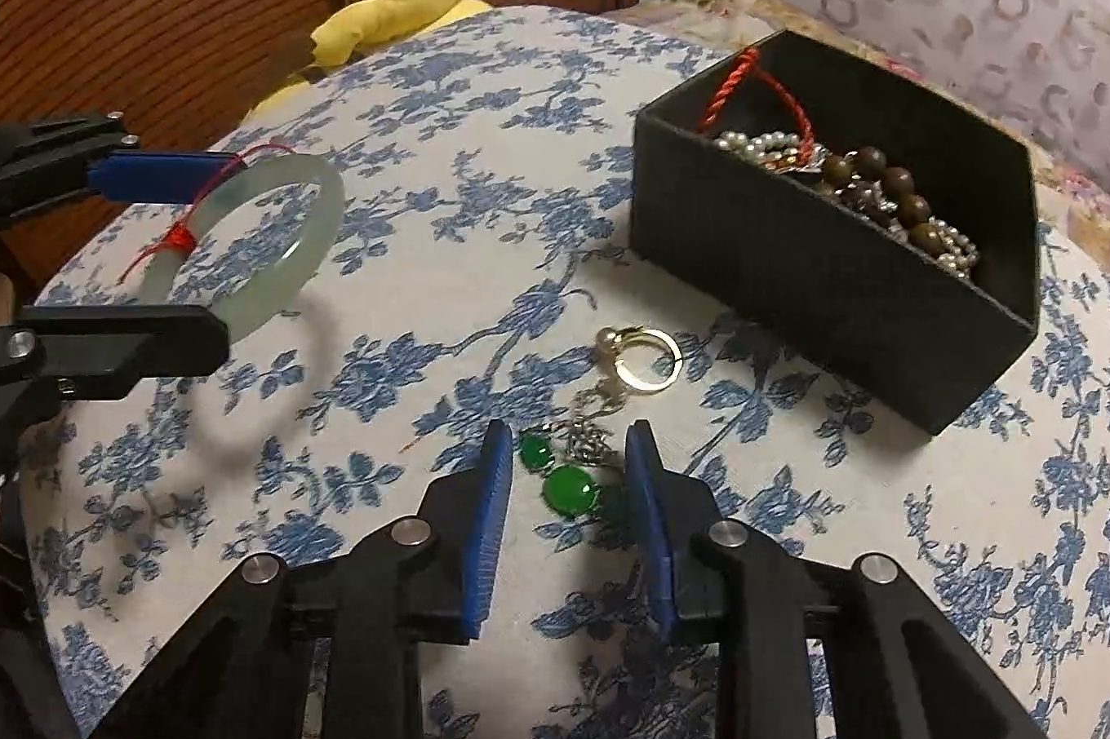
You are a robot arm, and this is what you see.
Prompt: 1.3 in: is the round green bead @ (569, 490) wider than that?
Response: no

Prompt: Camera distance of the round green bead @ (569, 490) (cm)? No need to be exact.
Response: Maybe 13 cm.

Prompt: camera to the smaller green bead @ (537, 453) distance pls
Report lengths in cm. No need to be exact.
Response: Around 13 cm.

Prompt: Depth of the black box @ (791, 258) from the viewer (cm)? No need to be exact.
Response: Approximately 13 cm.

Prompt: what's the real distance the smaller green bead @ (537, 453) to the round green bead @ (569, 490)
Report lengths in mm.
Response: It's about 14 mm.

